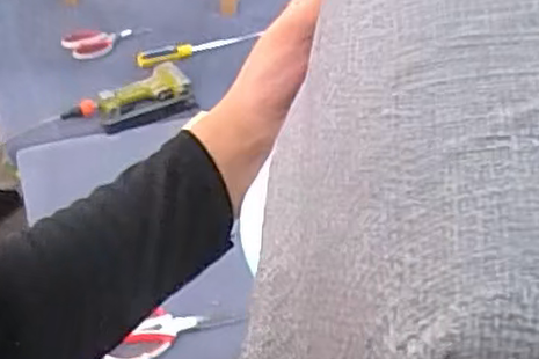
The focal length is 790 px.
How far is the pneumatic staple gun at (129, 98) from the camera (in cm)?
144.4
